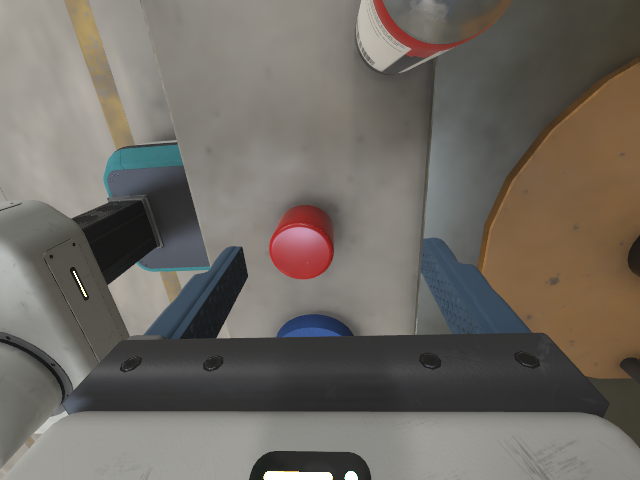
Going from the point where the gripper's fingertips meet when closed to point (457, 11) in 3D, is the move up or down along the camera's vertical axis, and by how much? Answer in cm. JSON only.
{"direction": "up", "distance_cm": 9.9}

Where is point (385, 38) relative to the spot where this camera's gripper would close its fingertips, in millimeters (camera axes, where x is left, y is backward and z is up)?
(-28, 10, 116)

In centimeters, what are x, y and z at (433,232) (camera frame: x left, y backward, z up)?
(-12.1, -31.3, 0.8)

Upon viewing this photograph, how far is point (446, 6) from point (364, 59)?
0.147 meters

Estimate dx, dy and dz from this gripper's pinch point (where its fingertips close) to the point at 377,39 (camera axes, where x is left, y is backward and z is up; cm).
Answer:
(-2.7, -0.4, 12.5)

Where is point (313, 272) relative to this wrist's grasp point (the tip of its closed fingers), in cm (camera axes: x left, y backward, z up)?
(1.3, -13.0, -2.2)

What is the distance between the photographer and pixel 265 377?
0.065 m

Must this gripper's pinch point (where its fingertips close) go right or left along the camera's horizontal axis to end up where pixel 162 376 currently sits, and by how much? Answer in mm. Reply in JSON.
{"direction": "left", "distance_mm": 43}

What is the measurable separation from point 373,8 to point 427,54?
35mm

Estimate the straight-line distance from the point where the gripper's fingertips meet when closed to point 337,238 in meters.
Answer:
0.170

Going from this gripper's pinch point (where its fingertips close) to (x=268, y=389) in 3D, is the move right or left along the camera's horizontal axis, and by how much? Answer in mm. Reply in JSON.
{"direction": "left", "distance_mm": 17}

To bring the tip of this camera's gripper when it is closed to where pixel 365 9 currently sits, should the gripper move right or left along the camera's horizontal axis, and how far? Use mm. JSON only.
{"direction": "right", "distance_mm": 19}

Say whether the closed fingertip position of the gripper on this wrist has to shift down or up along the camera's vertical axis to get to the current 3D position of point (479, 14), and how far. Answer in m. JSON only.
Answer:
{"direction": "up", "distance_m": 0.099}

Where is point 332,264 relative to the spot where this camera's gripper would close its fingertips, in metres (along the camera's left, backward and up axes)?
(-0.008, -0.184, -0.019)

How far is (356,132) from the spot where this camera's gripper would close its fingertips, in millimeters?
169

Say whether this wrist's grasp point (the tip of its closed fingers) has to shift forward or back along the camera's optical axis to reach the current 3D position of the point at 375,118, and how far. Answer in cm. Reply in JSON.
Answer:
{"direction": "forward", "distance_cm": 11.5}

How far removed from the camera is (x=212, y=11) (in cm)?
25.1

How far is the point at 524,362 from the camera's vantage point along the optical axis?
0.209ft

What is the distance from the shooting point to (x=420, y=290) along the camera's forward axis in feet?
1.128

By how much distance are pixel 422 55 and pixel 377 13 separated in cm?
3.3
